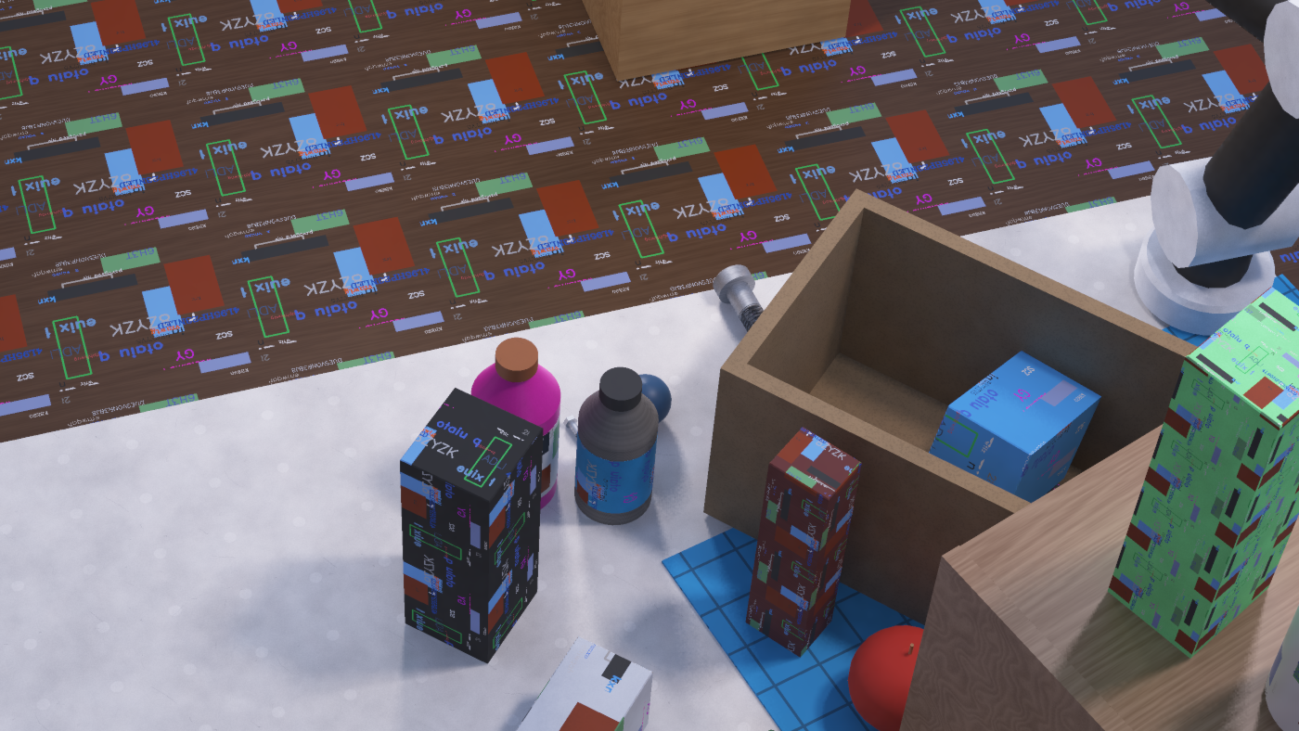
The image puts the box at x=1017, y=427 at a depth of 1.86 m.
Seen from the camera, the point at x=959, y=539 lies at a depth of 1.83 m.
Looking through the camera, the point at x=1061, y=386 is about 1.93 m away.
A string stretched from the box at x=1017, y=427 to the point at x=857, y=458 would measure 0.12 m.
